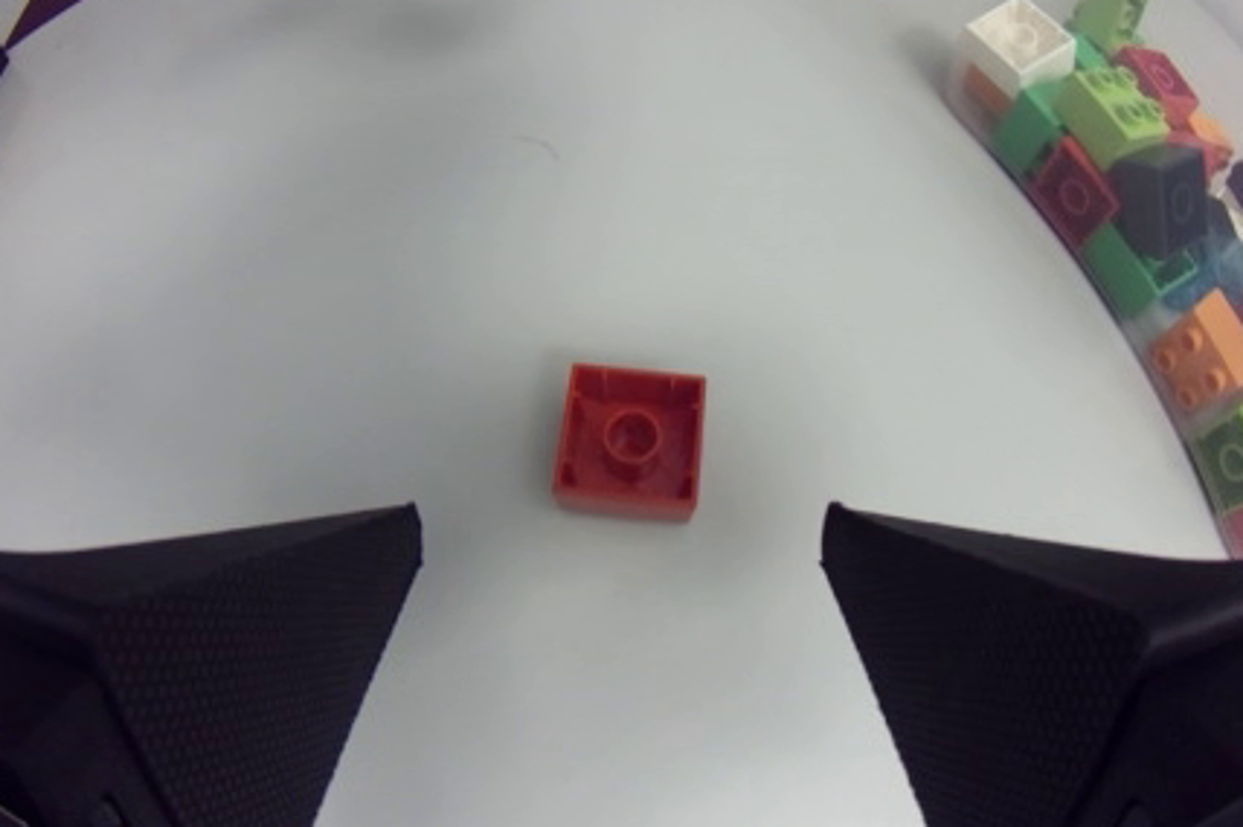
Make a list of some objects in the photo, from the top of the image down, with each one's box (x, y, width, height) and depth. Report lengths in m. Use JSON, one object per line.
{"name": "red toy brick", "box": [1112, 46, 87, 82], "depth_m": 0.188}
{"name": "green toy brick", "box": [1054, 67, 116, 104], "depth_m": 0.163}
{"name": "green toy brick", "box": [993, 81, 70, 99], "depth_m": 0.196}
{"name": "red toy brick", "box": [1028, 136, 90, 114], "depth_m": 0.191}
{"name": "black toy brick", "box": [1109, 142, 96, 116], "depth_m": 0.150}
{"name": "green toy brick", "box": [1080, 223, 79, 96], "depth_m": 0.177}
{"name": "red toy brick", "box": [552, 363, 154, 156], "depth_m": 0.157}

